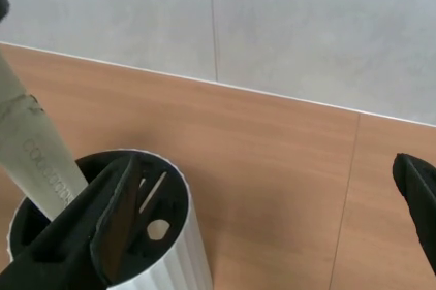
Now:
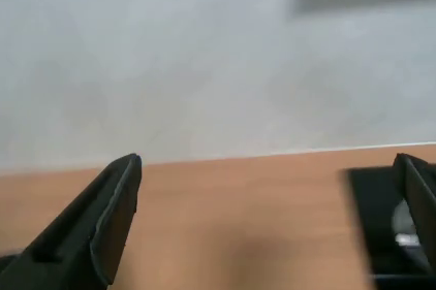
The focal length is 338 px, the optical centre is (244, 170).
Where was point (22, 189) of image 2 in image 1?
[109, 79]
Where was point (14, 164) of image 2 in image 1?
[107, 50]
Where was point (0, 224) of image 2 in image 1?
[86, 109]
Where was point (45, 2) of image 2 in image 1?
out of view
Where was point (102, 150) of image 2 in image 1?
[203, 57]
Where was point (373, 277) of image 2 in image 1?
out of view
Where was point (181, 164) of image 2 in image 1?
[283, 96]
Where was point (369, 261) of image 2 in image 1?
out of view
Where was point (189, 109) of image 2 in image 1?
[318, 34]
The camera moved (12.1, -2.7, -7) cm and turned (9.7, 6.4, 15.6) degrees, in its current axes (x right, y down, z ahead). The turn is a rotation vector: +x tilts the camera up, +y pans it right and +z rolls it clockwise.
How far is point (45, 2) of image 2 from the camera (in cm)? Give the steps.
Match in image 1: out of view, so can't triangulate
Depth ~ 58.3 cm
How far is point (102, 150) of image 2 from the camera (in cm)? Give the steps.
Match in image 1: (203, 57)
Lens distortion: small
Corrected for the turn = (203, 57) rotated by (-9.7, -6.4, -15.6) degrees = (146, 135)
Shift in x = 146 - 102 = 44 px
Pixels from centre = 146 - 244 = -98 px
Depth = (focal length * move right - pixels from centre * move ahead) / shift = (338 * 12.1 - (-98) * (-7)) / 44 = (4089.8 - 686) / 44 = 3403.8 / 44 = 77.4 cm
